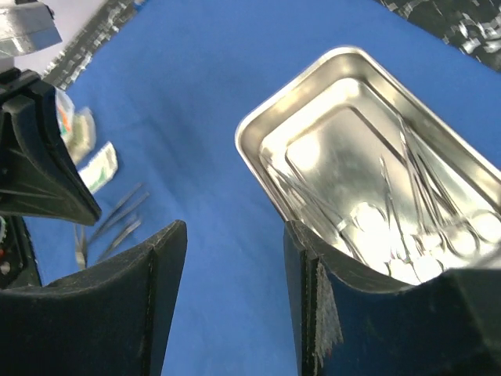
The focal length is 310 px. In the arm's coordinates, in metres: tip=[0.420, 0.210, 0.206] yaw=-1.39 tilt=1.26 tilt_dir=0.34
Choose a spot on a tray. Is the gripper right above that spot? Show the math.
Tray: at (326, 148)
Spot straight below the gripper: (315, 264)
Gap right in the picture ≈ 0.021 m
Gap up in the picture ≈ 0.122 m
Picture right, in the arm's axes = (cos(yaw), sin(yaw)) = (cos(-1.39), sin(-1.39)) = (0.180, -0.984)
Picture up, in the arm's axes = (-sin(yaw), cos(yaw)) = (0.984, 0.180)
Move = gap right × picture right + gap up × picture up = 0.021 × (0.180, -0.984) + 0.122 × (0.984, 0.180) = (0.124, 0.001) m
Target = tip + move = (0.420, 0.210) + (0.124, 0.001) = (0.544, 0.211) m
Length of the move = √(0.124² + 0.001²) = 0.124 m
Lined up (within 0.02 m)? 0.124 ≥ 0.02, so no
